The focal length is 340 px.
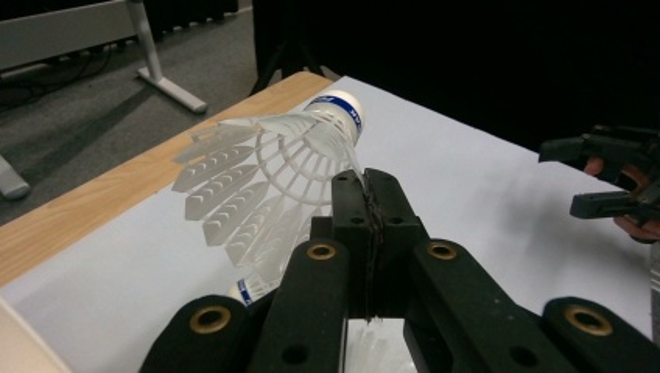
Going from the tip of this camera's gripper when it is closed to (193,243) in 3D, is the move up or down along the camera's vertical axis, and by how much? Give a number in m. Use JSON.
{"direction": "down", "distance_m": 0.050}

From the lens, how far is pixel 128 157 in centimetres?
133.1

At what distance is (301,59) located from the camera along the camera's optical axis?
160.2 centimetres

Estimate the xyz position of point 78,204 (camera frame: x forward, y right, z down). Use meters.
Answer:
(0.393, -0.295, 0.020)

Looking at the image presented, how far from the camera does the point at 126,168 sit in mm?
442

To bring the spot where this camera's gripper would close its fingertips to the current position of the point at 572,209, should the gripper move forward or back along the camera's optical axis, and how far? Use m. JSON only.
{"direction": "forward", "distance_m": 0.184}

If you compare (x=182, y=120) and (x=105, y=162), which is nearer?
(x=105, y=162)

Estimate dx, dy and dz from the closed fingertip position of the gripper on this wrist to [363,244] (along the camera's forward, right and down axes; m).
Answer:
(-0.033, -0.002, 0.006)

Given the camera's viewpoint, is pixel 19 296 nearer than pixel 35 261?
Yes

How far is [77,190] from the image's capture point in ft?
1.337

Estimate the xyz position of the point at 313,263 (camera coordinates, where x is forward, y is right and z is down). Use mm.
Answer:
(70, -3, 16)

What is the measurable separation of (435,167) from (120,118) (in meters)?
1.515

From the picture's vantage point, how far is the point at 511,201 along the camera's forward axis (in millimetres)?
437

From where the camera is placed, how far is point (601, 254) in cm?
38.9

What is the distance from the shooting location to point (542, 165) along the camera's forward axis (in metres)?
0.496

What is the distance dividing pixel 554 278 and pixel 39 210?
57.5 centimetres

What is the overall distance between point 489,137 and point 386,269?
524mm

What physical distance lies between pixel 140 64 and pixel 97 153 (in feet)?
2.467

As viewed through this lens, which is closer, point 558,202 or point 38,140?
point 558,202

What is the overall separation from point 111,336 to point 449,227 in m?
0.348

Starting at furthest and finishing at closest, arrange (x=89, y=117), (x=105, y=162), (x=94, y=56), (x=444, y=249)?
(x=94, y=56) > (x=89, y=117) > (x=105, y=162) > (x=444, y=249)

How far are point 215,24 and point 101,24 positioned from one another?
3.306 feet

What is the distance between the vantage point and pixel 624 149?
12.85 inches

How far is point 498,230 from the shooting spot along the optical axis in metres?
0.400

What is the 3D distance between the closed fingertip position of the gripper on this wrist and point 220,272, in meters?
0.252

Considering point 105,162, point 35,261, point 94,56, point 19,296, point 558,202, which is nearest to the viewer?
point 19,296

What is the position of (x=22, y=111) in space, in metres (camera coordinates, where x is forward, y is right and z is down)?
(1.475, -1.351, -0.336)
